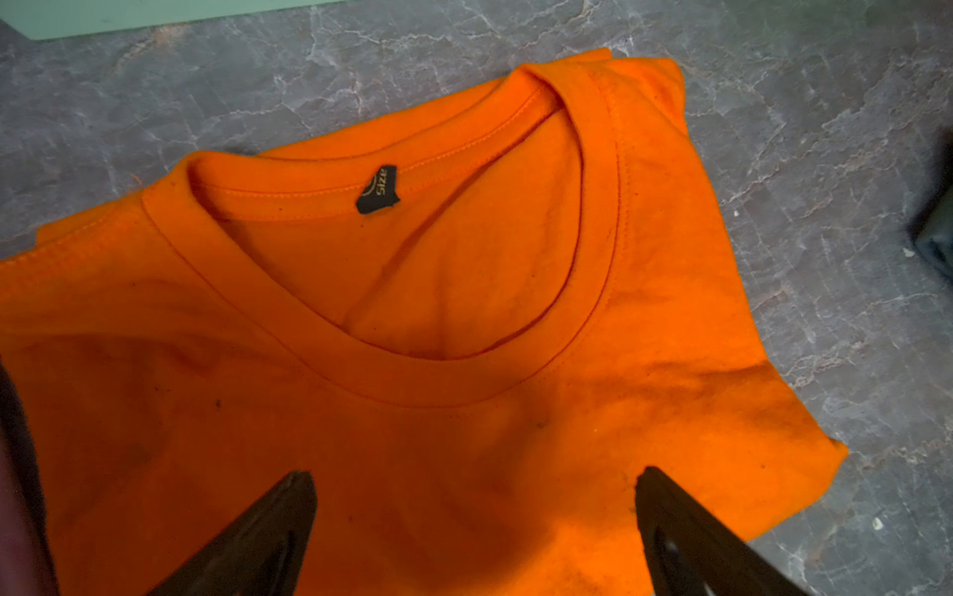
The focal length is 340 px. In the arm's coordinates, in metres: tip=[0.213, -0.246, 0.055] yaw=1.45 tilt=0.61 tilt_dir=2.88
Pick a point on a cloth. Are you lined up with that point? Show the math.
Cloth: pixel (498, 342)
Where the gripper would land if lowered straight down: (464, 449)
Error right in the picture ≈ 0.014 m
Error up in the picture ≈ 0.038 m
Picture right, in the arm's axes = (cos(yaw), sin(yaw)) = (cos(1.45), sin(1.45)) = (0.121, 0.993)
Picture up, in the arm's axes = (-sin(yaw), cos(yaw)) = (-0.993, 0.121)
Move = error right × picture right + error up × picture up = 0.014 × (0.121, 0.993) + 0.038 × (-0.993, 0.121) = (-0.036, 0.018) m
Target = tip + move = (0.213, -0.246) + (-0.036, 0.018) = (0.177, -0.228) m
Distance to move = √((-0.036)² + 0.018²) = 0.040 m
Lined up (within 0.02 m)? 0.040 ≥ 0.02, so no
